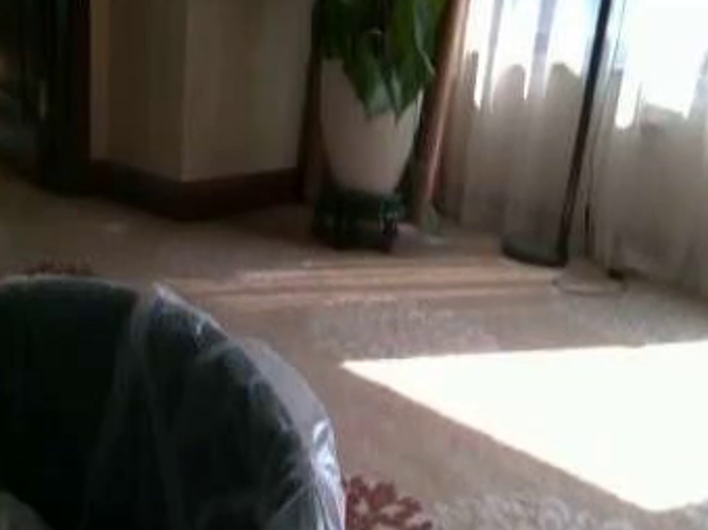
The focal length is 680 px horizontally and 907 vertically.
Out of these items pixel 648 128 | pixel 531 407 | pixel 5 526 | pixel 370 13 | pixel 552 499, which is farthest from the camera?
pixel 648 128

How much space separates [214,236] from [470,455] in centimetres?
116.6

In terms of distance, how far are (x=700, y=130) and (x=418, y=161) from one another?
88.2cm

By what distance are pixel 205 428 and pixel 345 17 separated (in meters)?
1.749

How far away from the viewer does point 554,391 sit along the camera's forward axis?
1409 mm

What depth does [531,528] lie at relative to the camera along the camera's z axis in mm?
971

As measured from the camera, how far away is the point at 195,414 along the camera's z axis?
0.755 ft

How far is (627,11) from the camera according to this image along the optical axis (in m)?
2.330

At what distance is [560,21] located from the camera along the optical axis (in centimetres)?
247.1

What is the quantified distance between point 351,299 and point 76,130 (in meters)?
1.131

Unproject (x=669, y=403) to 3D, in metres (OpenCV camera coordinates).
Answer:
(0.632, 0.215, 1.433)

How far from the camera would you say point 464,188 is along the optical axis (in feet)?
8.817

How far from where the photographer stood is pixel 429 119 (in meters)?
2.522

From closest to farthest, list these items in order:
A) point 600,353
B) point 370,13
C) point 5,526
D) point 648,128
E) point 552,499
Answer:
1. point 5,526
2. point 552,499
3. point 600,353
4. point 370,13
5. point 648,128

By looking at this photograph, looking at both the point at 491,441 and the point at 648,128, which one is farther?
the point at 648,128

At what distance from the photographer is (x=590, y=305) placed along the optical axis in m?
1.944

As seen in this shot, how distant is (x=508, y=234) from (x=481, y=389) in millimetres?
1248

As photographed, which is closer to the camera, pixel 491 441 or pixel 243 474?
pixel 243 474

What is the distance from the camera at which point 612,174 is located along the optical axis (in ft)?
7.834

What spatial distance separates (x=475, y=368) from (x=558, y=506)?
43.8cm

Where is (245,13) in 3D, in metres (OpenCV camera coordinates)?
(-0.359, -0.605, 2.238)

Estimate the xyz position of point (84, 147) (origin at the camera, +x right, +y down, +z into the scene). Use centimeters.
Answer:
(-91.9, -30.0, 226.4)

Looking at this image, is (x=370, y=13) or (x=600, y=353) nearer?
(x=600, y=353)
